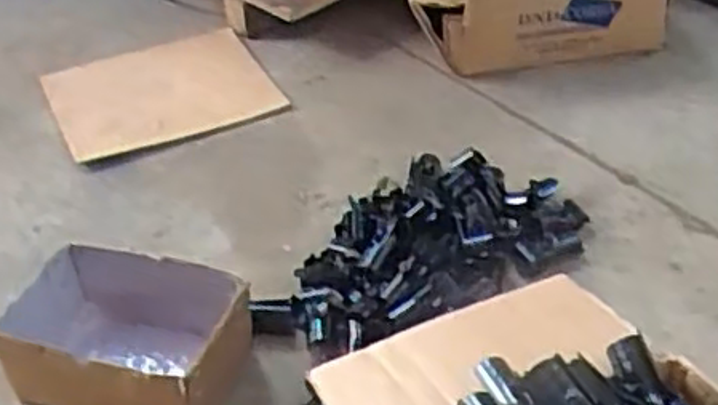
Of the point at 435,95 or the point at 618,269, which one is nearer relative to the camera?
the point at 618,269

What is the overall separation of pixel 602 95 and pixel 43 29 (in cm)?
92.5

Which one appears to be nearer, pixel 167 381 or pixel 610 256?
pixel 167 381

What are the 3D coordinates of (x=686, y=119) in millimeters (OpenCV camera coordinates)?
(442, -112, 1292)

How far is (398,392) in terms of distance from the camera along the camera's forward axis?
0.778 metres

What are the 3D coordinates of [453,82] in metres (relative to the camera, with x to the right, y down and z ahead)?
(0.136, -0.173, 1.389)

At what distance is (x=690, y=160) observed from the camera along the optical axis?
1218mm

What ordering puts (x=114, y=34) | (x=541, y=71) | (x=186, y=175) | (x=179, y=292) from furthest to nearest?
(x=114, y=34)
(x=541, y=71)
(x=186, y=175)
(x=179, y=292)

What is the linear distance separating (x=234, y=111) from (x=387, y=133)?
0.227m

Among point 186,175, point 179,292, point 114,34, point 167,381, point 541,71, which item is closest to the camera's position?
point 167,381

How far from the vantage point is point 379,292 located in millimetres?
1014

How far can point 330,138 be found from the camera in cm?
125.7

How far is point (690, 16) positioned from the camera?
1.545m

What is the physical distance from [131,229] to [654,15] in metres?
0.769

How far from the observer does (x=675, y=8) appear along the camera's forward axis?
60.41 inches

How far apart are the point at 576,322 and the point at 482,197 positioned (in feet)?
1.101

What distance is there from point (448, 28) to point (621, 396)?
0.738m

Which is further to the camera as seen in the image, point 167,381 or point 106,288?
point 106,288

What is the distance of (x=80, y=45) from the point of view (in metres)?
1.594

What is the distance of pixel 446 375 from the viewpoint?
2.510 feet

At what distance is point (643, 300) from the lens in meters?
1.040

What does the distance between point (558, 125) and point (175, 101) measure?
0.541m

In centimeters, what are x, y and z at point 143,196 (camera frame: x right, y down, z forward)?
(-27.2, -0.8, 122.6)
